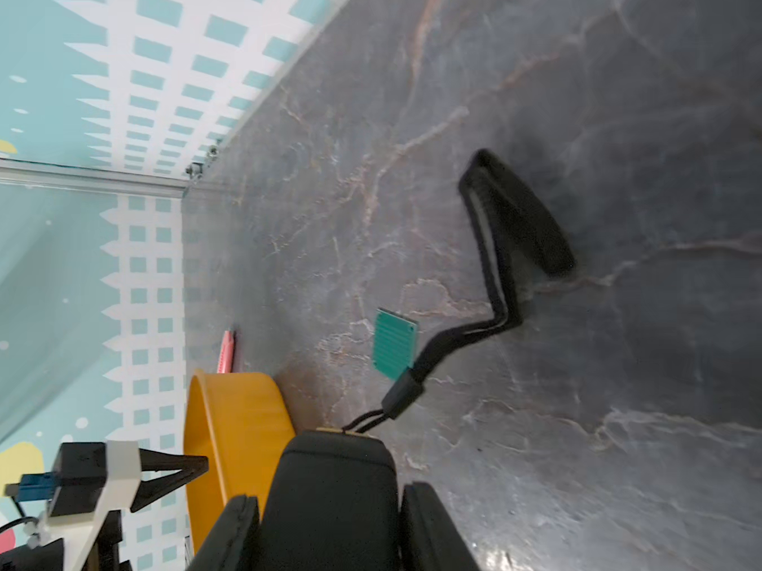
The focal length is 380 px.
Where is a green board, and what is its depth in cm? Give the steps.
Location: (396, 330)
Opposite edges: (391, 379), (397, 316)
Span in the image = sqrt((397 - 391)^2 + (379 - 316)^2) = 63 px
Physical span: about 3.0 cm
Depth = focal length * physical span / span in the image = 380 * 3.0 / 63 = 18.1 cm
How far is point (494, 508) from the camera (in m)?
0.142
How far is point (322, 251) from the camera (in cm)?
25.3
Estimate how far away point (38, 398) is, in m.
0.721
